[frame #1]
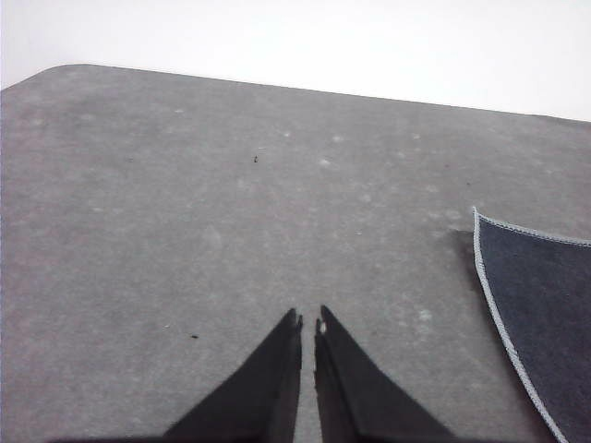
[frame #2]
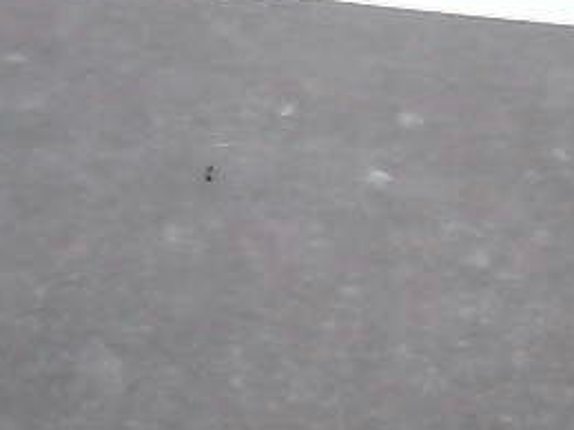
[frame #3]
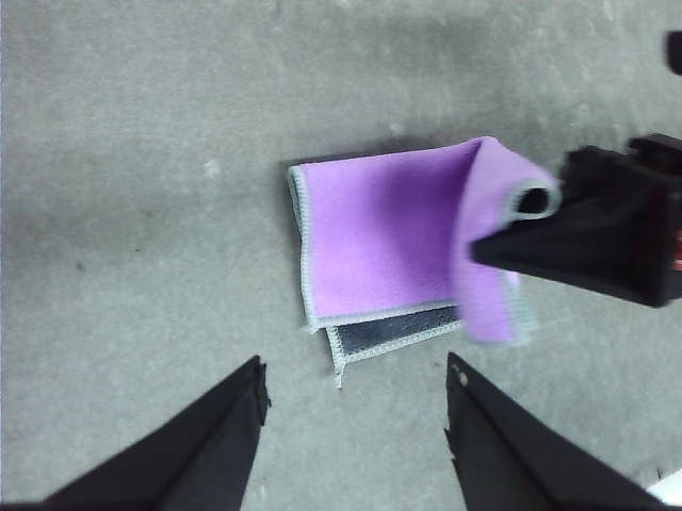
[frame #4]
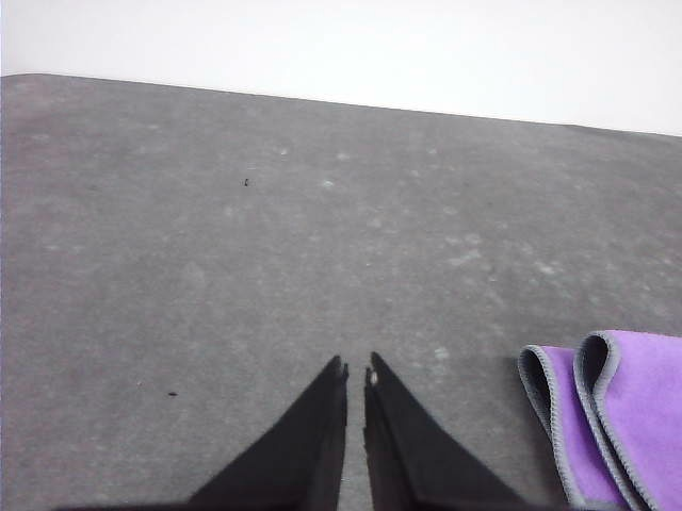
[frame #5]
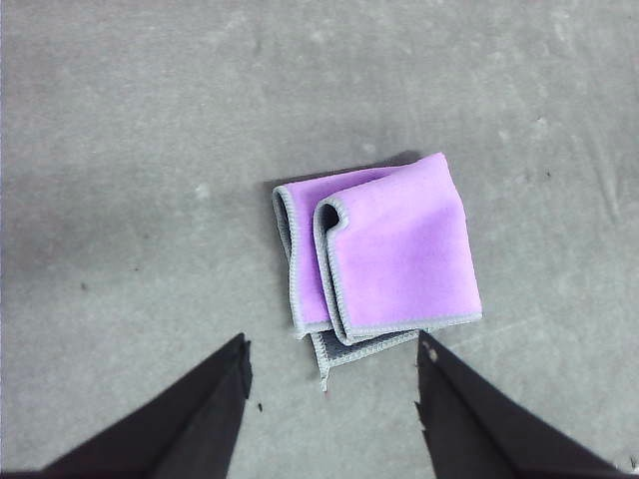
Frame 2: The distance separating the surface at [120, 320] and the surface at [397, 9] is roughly 43.3cm.
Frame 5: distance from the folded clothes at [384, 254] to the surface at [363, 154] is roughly 7.9cm
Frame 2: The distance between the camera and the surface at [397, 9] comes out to 73.7cm.
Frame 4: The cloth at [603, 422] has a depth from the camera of 24.2cm.
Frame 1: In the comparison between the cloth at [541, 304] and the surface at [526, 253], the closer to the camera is the cloth at [541, 304].
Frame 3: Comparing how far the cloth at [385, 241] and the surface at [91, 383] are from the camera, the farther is the cloth at [385, 241].
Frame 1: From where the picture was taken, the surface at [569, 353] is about 27.1cm away.
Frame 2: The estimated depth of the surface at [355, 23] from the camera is 70.2cm.
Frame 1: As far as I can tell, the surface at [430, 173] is 49.3cm from the camera.
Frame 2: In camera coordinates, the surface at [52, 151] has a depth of 49.2cm.
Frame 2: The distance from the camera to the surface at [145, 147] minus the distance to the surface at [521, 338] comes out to 13.4cm.
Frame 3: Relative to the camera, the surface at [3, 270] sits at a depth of 24.0cm.
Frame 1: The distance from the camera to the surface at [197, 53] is 69.1cm.
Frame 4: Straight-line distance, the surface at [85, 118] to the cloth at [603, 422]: 58.6cm.
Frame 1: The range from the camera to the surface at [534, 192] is 47.8cm.
